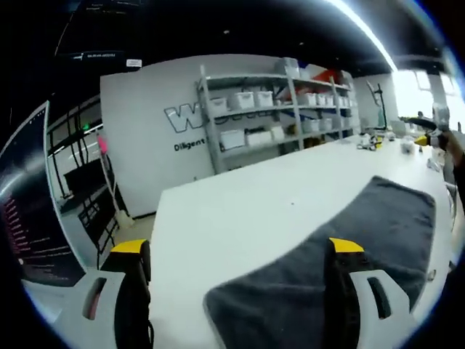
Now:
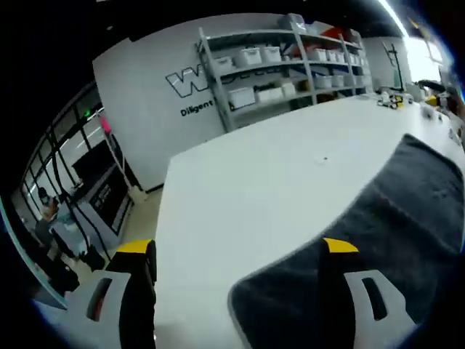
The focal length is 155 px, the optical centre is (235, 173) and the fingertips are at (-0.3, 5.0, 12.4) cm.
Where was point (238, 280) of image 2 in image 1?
[212, 288]
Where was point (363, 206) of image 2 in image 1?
[315, 241]
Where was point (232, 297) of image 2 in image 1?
[208, 302]
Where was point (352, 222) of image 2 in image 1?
[303, 252]
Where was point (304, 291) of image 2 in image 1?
[270, 300]
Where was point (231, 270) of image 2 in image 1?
[208, 282]
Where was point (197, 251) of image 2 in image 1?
[184, 268]
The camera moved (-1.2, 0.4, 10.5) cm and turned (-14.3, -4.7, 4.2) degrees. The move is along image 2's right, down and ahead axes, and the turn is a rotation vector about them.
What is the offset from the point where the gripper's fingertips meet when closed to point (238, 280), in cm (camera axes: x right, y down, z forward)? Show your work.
Same point in image 1: (212, 288)
Lens distortion: too large to triangulate
Depth by eye ≈ 18.6 cm
Right of the camera ≈ 0.4 cm
Down from the camera ≈ 15.6 cm
From the fingertips = (right, down, depth) - fingertips = (0.4, 15.6, 18.6) - (-0.3, 5.0, 12.4) = (0.7, 10.6, 6.2) cm
Between the fingers? no
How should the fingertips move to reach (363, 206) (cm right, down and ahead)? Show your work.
Same point in image 1: (315, 241)
Lens distortion: too large to triangulate
Depth by eye ≈ 20.3 cm
Right of the camera ≈ 23.1 cm
Down from the camera ≈ 5.8 cm
From the fingertips = (right, down, depth) - fingertips = (23.1, 5.8, 20.3) - (-0.3, 5.0, 12.4) = (23.4, 0.8, 7.9) cm
Between the fingers? no
